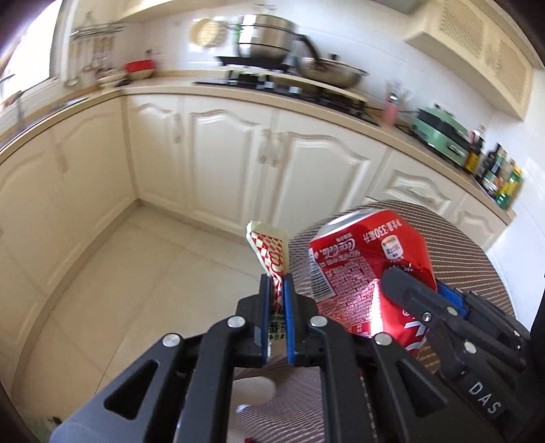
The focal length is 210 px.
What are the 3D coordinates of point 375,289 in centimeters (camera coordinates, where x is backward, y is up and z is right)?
(-11.3, -3.8, 6.1)

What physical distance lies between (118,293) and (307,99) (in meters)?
1.20

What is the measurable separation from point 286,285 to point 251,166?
0.77 meters

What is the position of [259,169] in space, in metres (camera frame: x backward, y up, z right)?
(-0.815, 0.229, -0.059)

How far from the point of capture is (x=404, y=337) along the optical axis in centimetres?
9.9

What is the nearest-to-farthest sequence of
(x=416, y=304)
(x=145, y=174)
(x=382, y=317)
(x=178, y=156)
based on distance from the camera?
(x=416, y=304) < (x=382, y=317) < (x=178, y=156) < (x=145, y=174)

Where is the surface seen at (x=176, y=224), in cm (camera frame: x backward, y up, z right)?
(-117.8, 1.6, -59.2)

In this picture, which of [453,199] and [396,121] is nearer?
[453,199]

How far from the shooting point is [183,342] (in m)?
0.07

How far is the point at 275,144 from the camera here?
729mm

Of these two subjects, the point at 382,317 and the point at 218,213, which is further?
the point at 218,213

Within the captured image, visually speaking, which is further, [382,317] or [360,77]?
[360,77]

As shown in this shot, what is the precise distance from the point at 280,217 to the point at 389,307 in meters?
0.85

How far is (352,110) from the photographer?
760 millimetres

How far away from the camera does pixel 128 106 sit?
0.74 m

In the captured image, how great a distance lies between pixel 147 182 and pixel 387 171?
3.984 feet

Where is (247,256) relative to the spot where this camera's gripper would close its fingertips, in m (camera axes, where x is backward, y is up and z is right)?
(-0.984, -0.123, -0.146)

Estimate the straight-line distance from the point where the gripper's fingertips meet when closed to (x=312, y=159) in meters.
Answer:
0.67

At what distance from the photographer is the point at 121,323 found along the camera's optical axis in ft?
2.24

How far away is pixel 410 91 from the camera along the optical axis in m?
0.80

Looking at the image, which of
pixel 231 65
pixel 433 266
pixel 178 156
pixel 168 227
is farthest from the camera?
pixel 168 227

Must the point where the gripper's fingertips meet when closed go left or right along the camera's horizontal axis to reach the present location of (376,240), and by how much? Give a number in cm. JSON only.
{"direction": "right", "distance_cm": 5.9}

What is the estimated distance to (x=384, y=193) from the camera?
0.72 metres

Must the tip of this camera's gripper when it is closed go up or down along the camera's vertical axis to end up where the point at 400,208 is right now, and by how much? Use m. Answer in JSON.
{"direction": "up", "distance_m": 0.074}

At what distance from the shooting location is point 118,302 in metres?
0.75

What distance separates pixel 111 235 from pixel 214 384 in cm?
136.2

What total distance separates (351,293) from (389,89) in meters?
1.23
